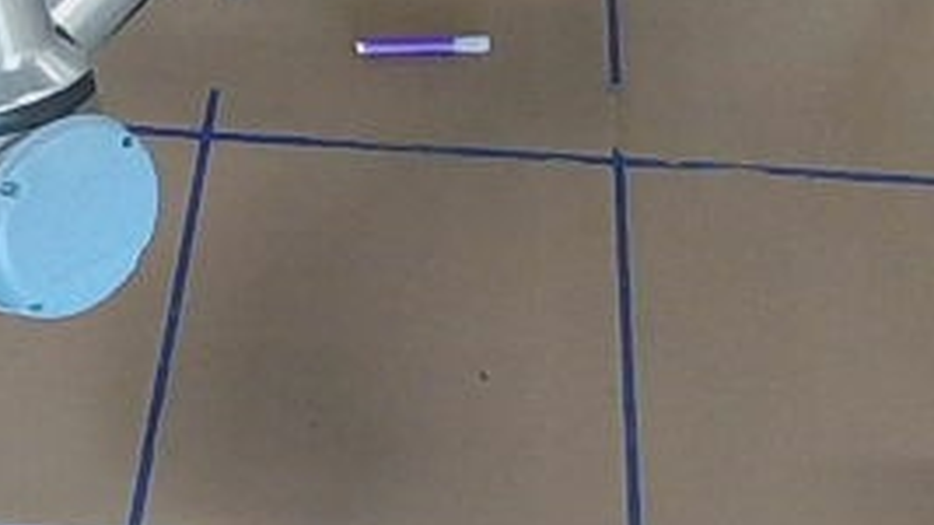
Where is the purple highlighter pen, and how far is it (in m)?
(446, 47), 1.316 m
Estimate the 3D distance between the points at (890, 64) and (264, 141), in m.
0.639
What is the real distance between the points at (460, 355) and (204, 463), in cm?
23.6
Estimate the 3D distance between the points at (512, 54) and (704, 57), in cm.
19.5
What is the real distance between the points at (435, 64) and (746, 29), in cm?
32.8
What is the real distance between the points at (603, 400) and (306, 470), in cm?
25.8
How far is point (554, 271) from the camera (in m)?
1.171
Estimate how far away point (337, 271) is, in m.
1.167
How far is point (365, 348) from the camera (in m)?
1.124
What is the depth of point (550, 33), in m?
1.334
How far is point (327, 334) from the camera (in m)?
1.129
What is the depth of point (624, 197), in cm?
121.8
